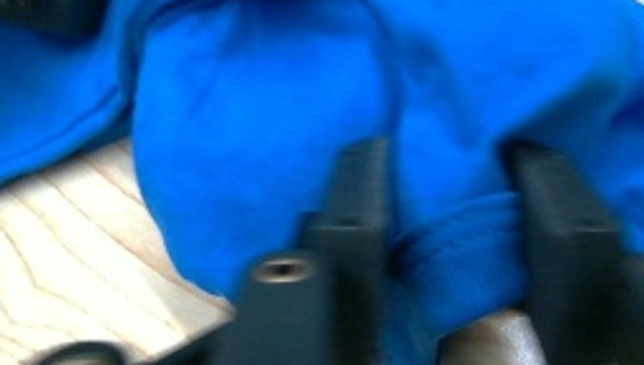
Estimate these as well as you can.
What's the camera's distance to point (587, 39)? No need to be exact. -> 9 cm
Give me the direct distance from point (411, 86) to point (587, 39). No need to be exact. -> 3 cm
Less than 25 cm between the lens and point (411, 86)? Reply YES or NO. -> YES
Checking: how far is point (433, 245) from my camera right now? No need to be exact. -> 8 cm
